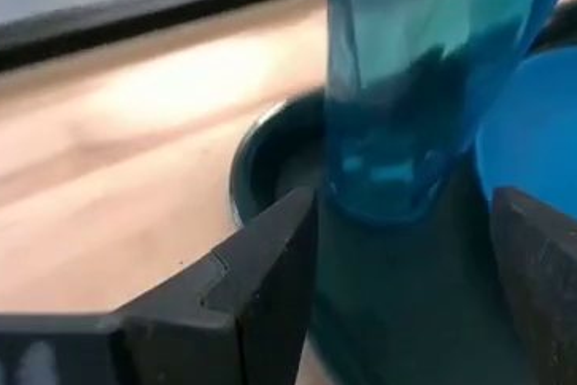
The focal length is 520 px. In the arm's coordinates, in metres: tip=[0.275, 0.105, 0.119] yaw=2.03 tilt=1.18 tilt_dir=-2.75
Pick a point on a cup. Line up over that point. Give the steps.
Cup: pixel (406, 78)
Going straight down, the gripper lands: below the image
Offset right in the image ≈ 0.009 m
Offset up in the image ≈ 0.078 m
Image right, in the arm's axes = (cos(yaw), sin(yaw)) = (cos(2.03), sin(2.03)) = (-0.443, 0.896)
Image up, in the arm's axes = (-sin(yaw), cos(yaw)) = (-0.896, -0.443)
Move = offset right · image right + offset up · image up = 0.009 · (-0.443, 0.896) + 0.078 · (-0.896, -0.443) = (-0.074, -0.026) m
Target = tip + move = (0.275, 0.105) + (-0.074, -0.026) = (0.201, 0.079) m
Length of the move = √((-0.074)² + (-0.026)²) = 0.078 m
Lined up to begin with (within 0.02 m)? 0.078 ≥ 0.02, so no
